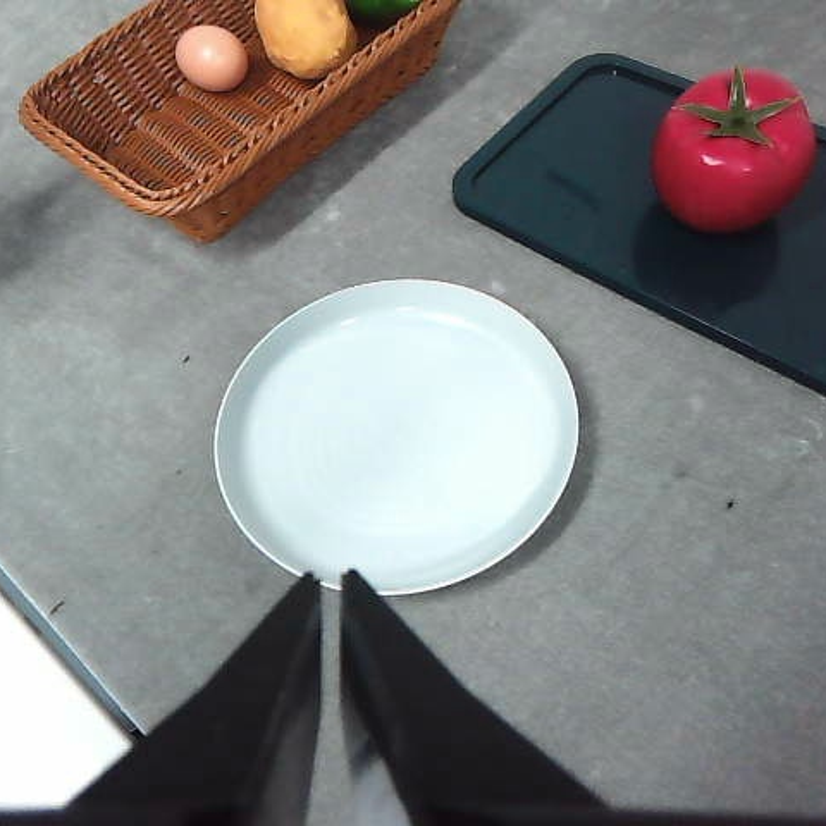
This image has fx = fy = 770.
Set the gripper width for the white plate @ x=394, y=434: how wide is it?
18.4 centimeters.
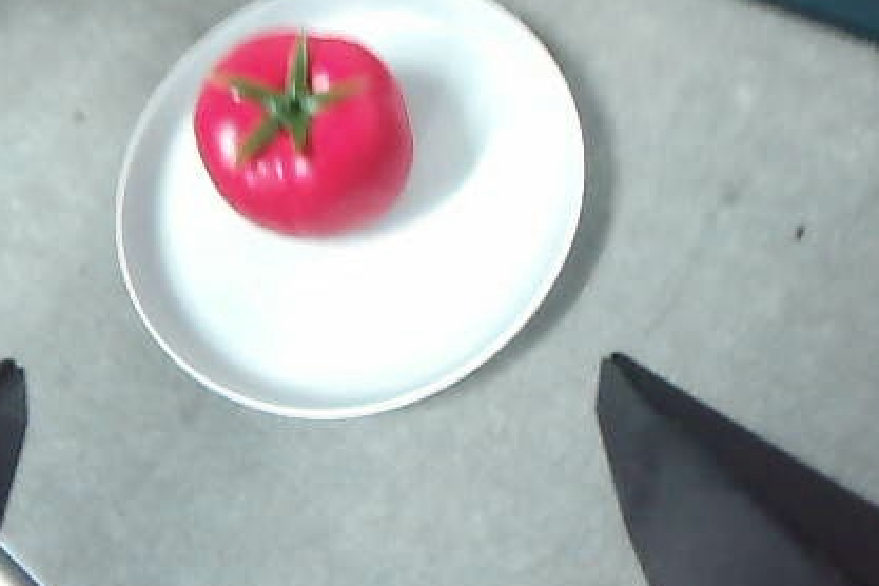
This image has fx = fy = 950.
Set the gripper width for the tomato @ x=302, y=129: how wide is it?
7.7 centimeters.
